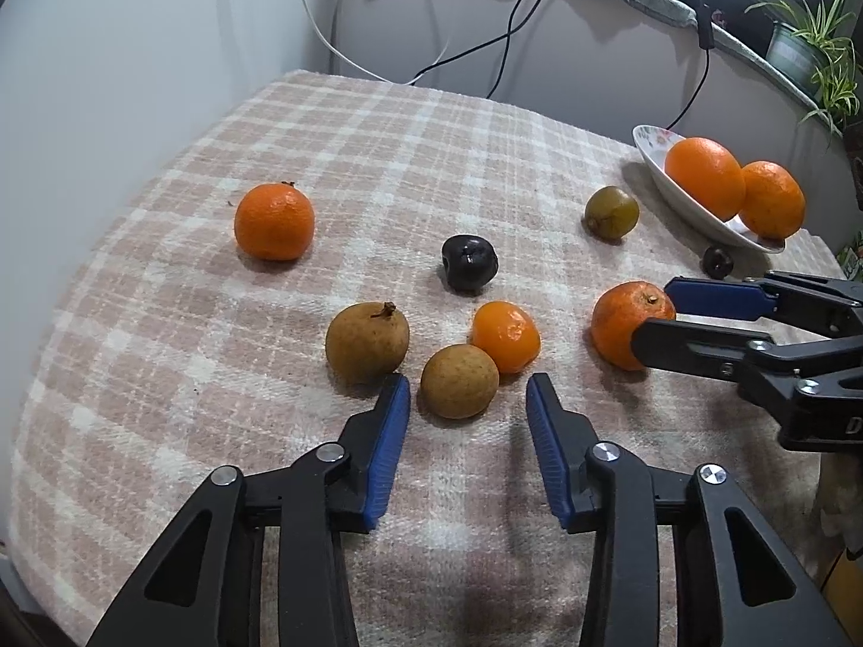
As the image shows it, is the white plate near (652, 139) left or right of the small brown fruit near (460, 378)?
(1) left
(2) right
Answer: (2) right
Is the white plate near (652, 139) farther from the camera than the small brown fruit near (460, 378)? Select farther if so, closer if not.
(1) farther
(2) closer
Answer: (1) farther
vertically in the picture, does the small brown fruit near (460, 378) go down or up to reach the white plate near (652, 139)?
(1) up
(2) down
Answer: (1) up
Is the width of the small brown fruit near (460, 378) small enough for fingers that open to 10 millimetres?
(1) No
(2) Yes
Answer: (1) No
